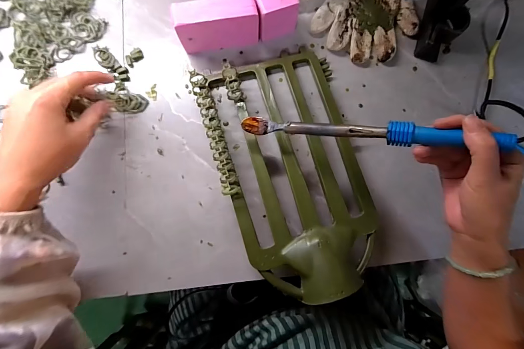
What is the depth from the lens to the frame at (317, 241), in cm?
37.5
